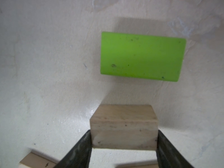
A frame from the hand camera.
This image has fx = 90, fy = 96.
- Is the gripper lined up with the tan block at pixel column 123, row 117 to within 0.5 in?
a) Yes
b) No
- b)
